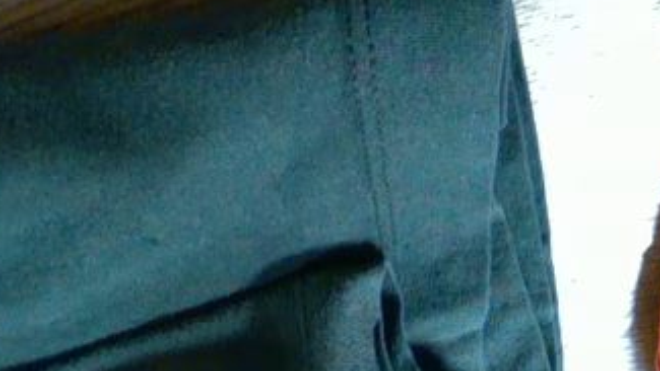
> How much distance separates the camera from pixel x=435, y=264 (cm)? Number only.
15
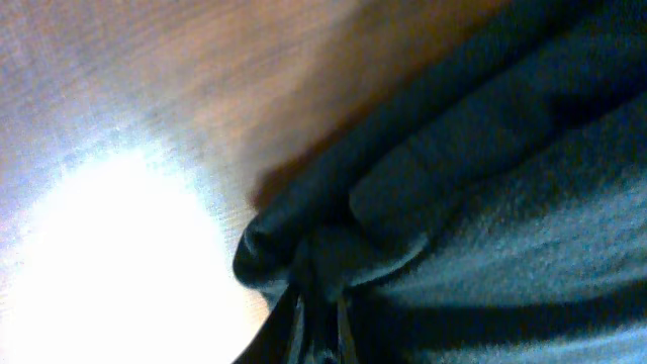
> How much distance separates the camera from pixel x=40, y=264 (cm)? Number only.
10
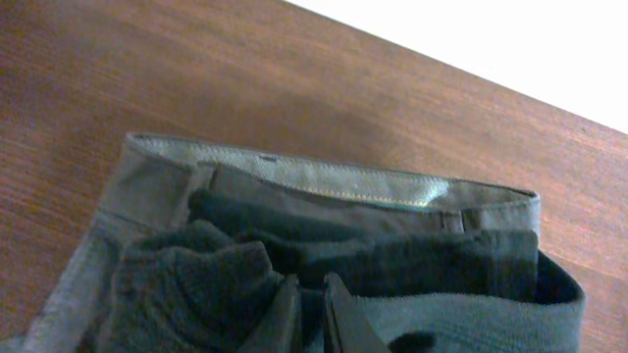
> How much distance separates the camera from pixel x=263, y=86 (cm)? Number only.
27
